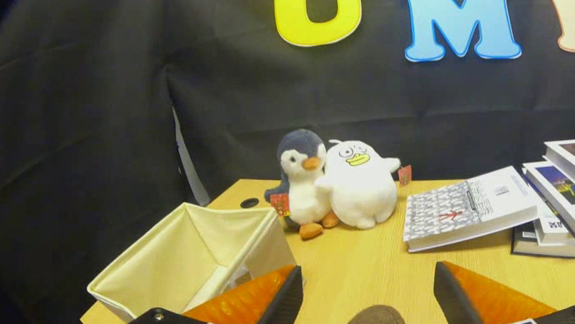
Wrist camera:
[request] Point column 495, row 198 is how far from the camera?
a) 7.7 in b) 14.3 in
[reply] b
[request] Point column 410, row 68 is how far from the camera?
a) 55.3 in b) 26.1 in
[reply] b
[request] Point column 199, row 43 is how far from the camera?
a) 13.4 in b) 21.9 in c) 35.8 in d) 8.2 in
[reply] c
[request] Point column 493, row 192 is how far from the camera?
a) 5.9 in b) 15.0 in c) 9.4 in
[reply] b
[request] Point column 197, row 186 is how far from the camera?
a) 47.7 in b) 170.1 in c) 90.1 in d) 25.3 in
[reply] a
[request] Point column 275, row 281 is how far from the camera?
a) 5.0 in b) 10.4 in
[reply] a
